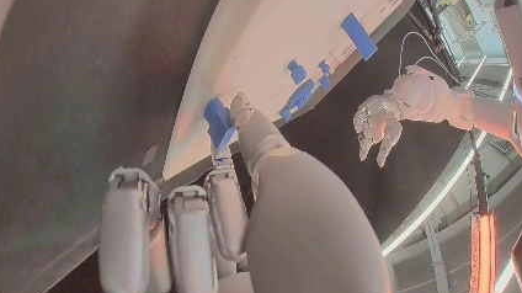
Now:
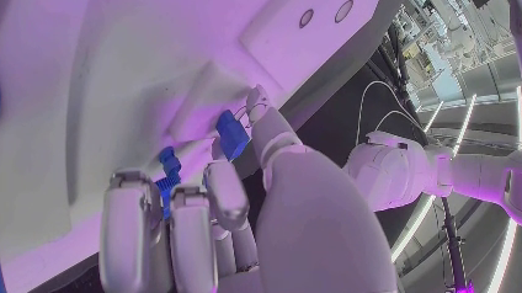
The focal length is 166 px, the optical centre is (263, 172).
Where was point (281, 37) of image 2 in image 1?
[372, 18]
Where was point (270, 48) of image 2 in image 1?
[368, 23]
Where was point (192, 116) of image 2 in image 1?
[340, 46]
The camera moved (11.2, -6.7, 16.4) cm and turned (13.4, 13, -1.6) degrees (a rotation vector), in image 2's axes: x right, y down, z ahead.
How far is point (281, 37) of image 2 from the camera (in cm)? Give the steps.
Same point in image 1: (372, 18)
Lens distortion: too large to triangulate
Depth by eye ≈ 9.3 cm
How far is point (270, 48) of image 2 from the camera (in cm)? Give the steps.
Same point in image 1: (368, 23)
Lens distortion: too large to triangulate
Depth by eye ≈ 9.6 cm
